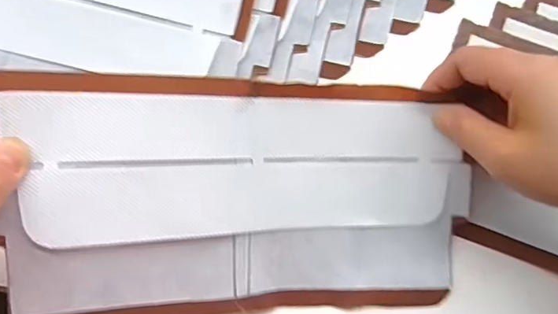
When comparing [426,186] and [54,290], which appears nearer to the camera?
[54,290]

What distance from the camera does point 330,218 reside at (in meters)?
0.27

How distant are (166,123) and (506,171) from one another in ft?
0.53

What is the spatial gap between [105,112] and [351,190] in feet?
0.43

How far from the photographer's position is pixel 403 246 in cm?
27.5

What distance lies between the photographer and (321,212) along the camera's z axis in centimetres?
26.8

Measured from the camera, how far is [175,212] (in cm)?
24.6

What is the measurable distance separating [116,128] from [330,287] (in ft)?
0.46

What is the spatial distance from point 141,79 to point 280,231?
10.4cm

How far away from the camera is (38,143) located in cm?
22.3

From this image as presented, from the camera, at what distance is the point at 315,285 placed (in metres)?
0.27

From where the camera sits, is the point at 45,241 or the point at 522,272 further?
the point at 522,272

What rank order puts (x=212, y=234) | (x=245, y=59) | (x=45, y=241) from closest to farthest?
(x=45, y=241) → (x=212, y=234) → (x=245, y=59)

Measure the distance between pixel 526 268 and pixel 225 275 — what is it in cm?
17.4

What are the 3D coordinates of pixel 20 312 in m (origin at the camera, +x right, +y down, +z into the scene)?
(-0.119, 0.072, 0.233)

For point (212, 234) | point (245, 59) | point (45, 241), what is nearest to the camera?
point (45, 241)

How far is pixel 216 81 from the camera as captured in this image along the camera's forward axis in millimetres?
244

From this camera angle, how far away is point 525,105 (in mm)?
213

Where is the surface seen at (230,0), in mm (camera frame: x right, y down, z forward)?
(-27, -89, 286)

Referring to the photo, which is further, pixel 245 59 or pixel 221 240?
pixel 245 59

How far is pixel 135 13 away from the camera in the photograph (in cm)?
28.7

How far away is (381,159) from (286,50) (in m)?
0.08

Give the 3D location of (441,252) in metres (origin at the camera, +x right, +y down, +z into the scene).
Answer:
(0.094, 0.055, 0.274)
